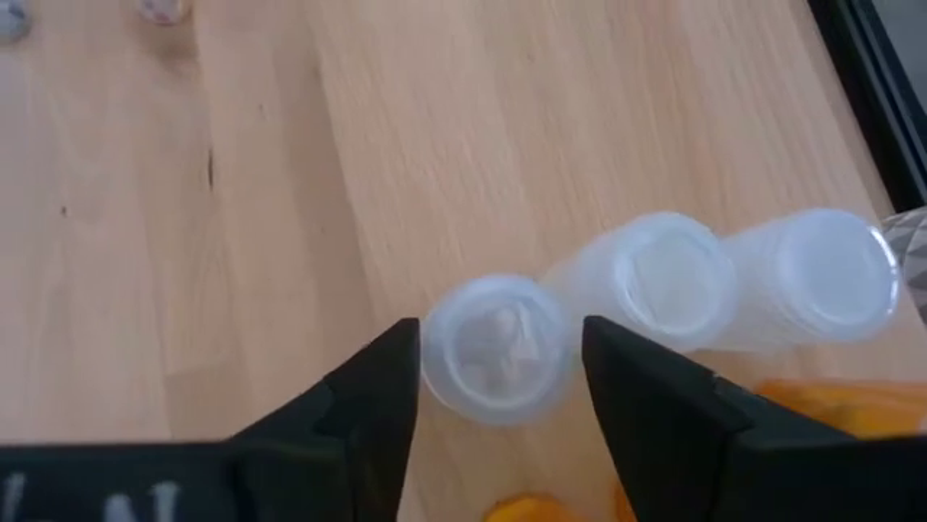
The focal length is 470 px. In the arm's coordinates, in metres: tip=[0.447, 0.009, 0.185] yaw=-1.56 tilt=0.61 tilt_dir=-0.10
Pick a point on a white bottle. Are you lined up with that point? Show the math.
White bottle: at (500, 348)
Where the gripper would land if lowered straight down: (496, 345)
Offset right in the image ≈ 0.001 m
Offset up in the image ≈ 0.000 m
Image right, in the arm's axes = (cos(yaw), sin(yaw)) = (cos(-1.56), sin(-1.56)) = (0.011, -1.000)
Image up, in the arm's axes = (-sin(yaw), cos(yaw)) = (1.000, 0.011)
Move = offset right × image right + offset up × image up = 0.001 × (0.011, -1.000) + 0.000 × (1.000, 0.011) = (0.000, -0.001) m
New position = tip + move = (0.447, 0.009) + (0.000, -0.001) = (0.447, 0.008) m
Length of the move = √(0.000² + (-0.001)²) = 0.001 m
Lined up (within 0.02 m)? 0.001 < 0.02, so yes
